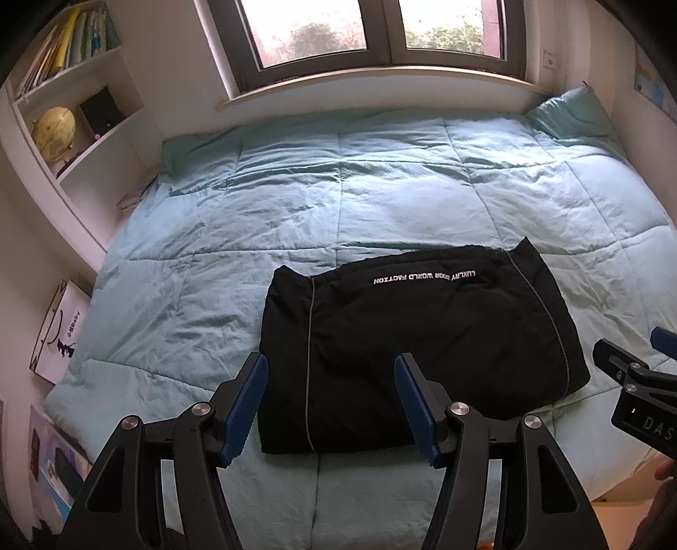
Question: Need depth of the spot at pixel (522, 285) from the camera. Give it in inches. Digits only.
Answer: 15.3

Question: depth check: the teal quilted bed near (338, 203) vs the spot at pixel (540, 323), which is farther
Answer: teal quilted bed near (338, 203)

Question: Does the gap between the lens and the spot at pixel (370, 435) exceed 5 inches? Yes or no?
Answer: Yes

